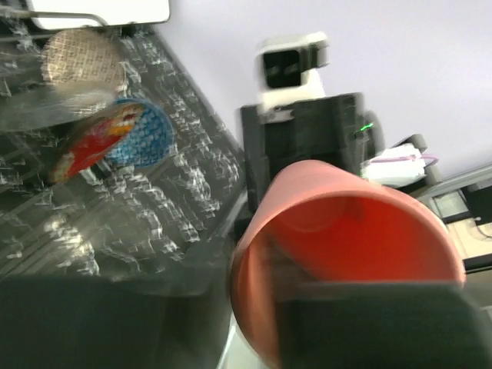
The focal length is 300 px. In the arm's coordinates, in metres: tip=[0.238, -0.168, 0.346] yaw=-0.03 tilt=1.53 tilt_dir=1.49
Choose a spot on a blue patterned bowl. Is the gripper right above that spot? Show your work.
Blue patterned bowl: pixel (146, 145)
Spot straight below the gripper: (4, 324)
Error right in the picture ≈ 0.076 m
Error up in the picture ≈ 0.300 m
Picture right, in the arm's axes = (cos(yaw), sin(yaw)) = (cos(-0.03), sin(-0.03)) = (1.000, -0.030)
Picture up, in the arm's axes = (-sin(yaw), cos(yaw)) = (0.030, 1.000)
Move = error right × picture right + error up × picture up = 0.076 × (1.000, -0.030) + 0.300 × (0.030, 1.000) = (0.085, 0.298) m
Goal = tip + move = (0.238, -0.168) + (0.085, 0.298) = (0.323, 0.130) m
Length of the move = √(0.085² + 0.298²) = 0.310 m
Lined up (within 0.02 m)? 0.310 ≥ 0.02, so no
